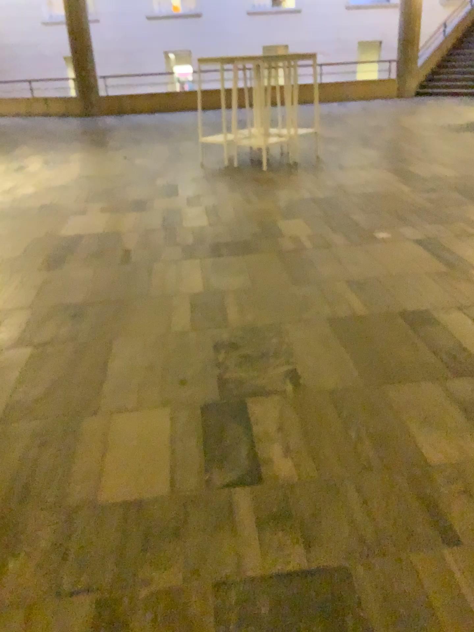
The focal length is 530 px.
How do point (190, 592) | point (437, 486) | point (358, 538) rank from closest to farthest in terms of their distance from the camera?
point (190, 592), point (358, 538), point (437, 486)

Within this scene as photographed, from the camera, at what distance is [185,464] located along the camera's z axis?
1695 millimetres

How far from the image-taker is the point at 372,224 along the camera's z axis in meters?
3.94

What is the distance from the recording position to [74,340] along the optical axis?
2.51m

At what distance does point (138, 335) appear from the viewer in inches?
99.1

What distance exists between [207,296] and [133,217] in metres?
1.84

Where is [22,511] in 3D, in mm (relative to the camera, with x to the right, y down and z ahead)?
(-626, 592, 1553)

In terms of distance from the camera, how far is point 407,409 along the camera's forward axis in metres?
1.89

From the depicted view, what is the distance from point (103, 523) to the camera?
58.9 inches

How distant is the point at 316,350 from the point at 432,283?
984 mm

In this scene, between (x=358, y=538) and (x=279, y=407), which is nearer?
(x=358, y=538)

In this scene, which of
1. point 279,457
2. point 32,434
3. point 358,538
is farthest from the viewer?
point 32,434

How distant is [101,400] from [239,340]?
0.69 metres

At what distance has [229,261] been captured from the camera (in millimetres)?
3371

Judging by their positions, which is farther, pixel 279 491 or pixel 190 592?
pixel 279 491

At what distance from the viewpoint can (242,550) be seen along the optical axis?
54.5 inches

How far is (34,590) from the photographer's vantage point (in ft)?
4.30

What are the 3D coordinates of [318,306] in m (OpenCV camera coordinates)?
(0.42, -0.02, 2.71)

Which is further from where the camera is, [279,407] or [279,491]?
[279,407]

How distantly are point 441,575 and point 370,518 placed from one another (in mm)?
227

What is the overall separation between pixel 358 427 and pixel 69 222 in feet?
11.0

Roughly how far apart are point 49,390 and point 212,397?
2.19 ft

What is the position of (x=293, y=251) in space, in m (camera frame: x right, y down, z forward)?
(0.38, -0.38, 3.48)
